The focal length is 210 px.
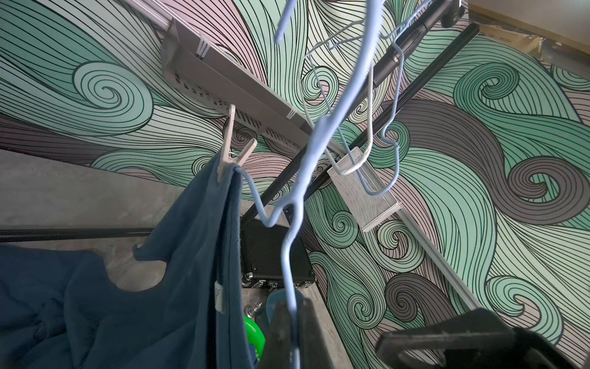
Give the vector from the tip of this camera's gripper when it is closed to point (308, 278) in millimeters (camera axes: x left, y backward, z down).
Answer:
(-59, -615, 238)

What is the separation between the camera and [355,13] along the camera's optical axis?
0.522 metres

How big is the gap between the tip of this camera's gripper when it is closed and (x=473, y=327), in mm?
123

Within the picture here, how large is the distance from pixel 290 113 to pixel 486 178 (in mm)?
608

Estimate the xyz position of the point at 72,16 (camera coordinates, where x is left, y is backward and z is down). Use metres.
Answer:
(0.374, -0.354, -0.277)

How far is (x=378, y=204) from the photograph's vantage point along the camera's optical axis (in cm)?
71.2

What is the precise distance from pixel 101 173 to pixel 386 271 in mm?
904

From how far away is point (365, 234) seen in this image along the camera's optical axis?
31.93 inches

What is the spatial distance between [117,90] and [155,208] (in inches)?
10.79

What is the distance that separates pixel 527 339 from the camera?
124 millimetres

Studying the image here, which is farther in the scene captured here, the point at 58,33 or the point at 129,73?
the point at 129,73

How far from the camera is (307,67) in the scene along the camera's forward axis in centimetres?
57.9

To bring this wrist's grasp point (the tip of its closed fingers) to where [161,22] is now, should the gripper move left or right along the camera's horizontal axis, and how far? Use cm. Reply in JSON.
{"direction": "left", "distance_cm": 23.5}

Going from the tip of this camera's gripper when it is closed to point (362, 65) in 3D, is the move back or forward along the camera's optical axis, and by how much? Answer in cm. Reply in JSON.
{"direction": "back", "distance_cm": 2.5}

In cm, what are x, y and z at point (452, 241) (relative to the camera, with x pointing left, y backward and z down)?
(-49.6, -63.4, 15.3)

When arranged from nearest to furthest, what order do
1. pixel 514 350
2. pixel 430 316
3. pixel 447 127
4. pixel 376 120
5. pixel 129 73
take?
pixel 514 350
pixel 129 73
pixel 430 316
pixel 447 127
pixel 376 120

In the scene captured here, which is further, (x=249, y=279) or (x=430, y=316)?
(x=430, y=316)

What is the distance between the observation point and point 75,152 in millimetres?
498

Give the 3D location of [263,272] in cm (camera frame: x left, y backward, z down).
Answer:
(7.8, -58.5, 22.2)

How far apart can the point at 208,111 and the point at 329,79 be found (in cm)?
36.8

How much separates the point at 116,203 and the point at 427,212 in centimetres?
90.1

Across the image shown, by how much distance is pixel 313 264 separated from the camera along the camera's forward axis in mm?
937

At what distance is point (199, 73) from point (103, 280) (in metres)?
0.381

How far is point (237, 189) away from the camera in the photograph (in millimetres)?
168

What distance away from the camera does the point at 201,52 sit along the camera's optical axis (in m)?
0.423

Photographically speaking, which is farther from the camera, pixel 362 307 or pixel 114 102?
pixel 362 307

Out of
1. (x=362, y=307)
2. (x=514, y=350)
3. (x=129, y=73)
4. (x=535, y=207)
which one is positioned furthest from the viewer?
(x=362, y=307)
